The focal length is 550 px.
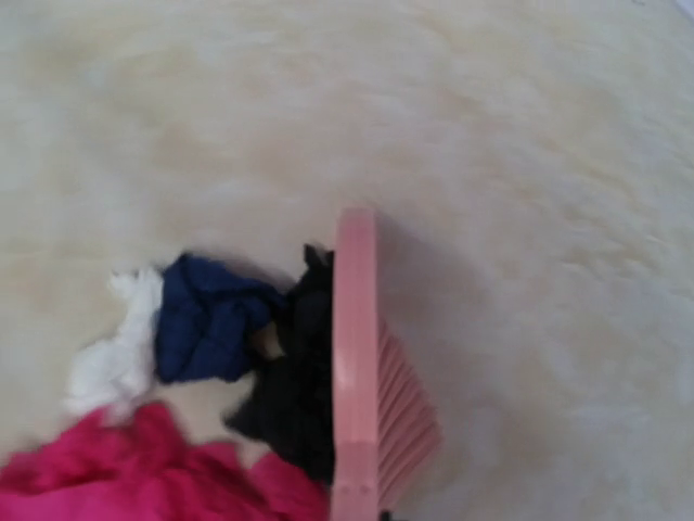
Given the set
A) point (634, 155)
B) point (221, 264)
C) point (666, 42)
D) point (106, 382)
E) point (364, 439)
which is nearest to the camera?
point (364, 439)

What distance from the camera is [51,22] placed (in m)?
0.223

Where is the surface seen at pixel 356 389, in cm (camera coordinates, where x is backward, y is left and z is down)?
(-12.0, -0.3, 2.8)

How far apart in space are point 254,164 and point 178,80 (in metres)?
0.052

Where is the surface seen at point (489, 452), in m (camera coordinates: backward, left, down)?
(-0.230, -0.065, 0.083)

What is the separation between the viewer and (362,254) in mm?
137

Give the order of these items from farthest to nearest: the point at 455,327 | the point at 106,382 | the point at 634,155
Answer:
the point at 634,155 → the point at 455,327 → the point at 106,382

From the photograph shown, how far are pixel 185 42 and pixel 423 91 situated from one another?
11.8 centimetres

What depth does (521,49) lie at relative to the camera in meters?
0.300

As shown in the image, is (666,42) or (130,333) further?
(666,42)

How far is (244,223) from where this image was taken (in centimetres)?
22.5

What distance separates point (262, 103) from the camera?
0.795 feet

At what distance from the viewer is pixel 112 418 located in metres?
0.189

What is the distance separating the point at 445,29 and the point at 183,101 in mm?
148

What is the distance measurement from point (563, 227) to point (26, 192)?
25.1cm

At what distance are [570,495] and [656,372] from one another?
0.085m

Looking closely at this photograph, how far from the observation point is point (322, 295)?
21.0 cm

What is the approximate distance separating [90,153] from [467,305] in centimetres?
17.5

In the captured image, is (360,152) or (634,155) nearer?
(360,152)

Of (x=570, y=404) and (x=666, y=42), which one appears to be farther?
(x=666, y=42)

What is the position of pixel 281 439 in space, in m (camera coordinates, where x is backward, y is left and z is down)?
(-0.198, 0.022, 0.066)

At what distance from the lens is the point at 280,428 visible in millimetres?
200

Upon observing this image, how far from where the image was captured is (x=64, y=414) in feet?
0.611
